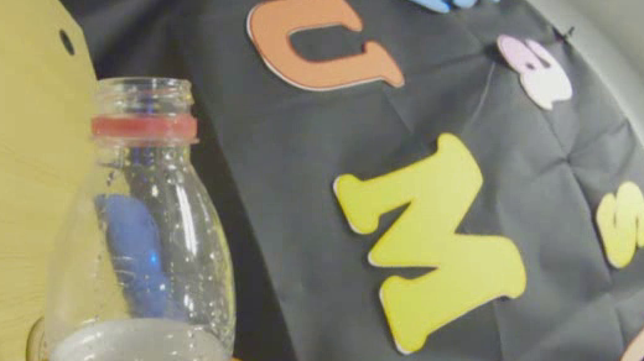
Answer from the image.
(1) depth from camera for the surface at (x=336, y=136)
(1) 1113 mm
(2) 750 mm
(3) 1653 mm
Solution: 2
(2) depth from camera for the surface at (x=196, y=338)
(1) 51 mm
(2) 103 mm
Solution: 2
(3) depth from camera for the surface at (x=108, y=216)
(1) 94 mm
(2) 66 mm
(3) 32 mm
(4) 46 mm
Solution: 1
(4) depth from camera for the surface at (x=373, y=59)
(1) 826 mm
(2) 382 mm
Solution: 1
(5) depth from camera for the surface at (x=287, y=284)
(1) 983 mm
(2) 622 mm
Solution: 2
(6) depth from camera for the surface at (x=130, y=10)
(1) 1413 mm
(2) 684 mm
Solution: 2
